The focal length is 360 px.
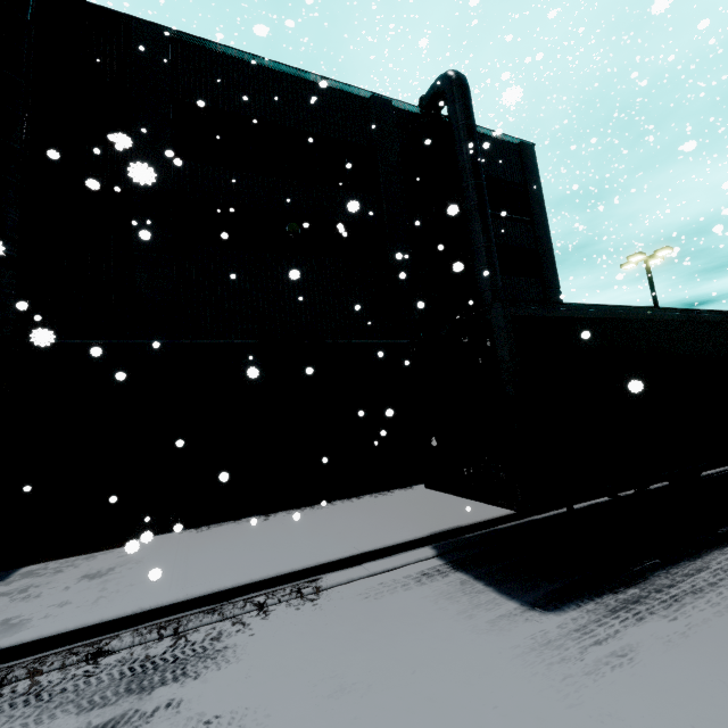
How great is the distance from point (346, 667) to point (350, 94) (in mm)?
17112

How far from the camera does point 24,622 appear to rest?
16.5 feet

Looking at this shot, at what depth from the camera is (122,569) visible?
6.77 m

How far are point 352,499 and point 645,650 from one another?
25.9 feet

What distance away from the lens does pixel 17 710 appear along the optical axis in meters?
3.69

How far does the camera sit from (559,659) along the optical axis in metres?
3.66

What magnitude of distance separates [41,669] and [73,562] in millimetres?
3936

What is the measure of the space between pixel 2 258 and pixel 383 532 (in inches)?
377

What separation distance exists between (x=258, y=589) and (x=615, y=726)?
4.63m

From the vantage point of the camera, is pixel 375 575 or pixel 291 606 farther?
pixel 375 575

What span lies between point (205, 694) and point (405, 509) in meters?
6.09

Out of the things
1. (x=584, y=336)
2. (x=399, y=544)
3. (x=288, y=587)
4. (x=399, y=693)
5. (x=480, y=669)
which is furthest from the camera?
(x=399, y=544)

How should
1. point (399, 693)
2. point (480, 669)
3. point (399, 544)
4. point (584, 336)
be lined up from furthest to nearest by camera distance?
1. point (399, 544)
2. point (584, 336)
3. point (480, 669)
4. point (399, 693)

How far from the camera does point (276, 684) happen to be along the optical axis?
146 inches

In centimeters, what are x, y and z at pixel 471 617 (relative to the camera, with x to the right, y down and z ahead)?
(135, 318, 457)

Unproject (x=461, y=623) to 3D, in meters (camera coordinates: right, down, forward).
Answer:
(1.19, 3.18, 4.45)

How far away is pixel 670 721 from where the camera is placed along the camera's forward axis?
9.38ft

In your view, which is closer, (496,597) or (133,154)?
(496,597)

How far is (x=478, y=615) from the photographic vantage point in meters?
4.58

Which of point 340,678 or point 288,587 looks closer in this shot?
point 340,678

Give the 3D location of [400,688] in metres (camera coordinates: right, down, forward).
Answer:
(0.35, 3.10, 3.47)

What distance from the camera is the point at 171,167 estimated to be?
1069 centimetres

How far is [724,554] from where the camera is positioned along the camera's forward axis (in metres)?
5.60
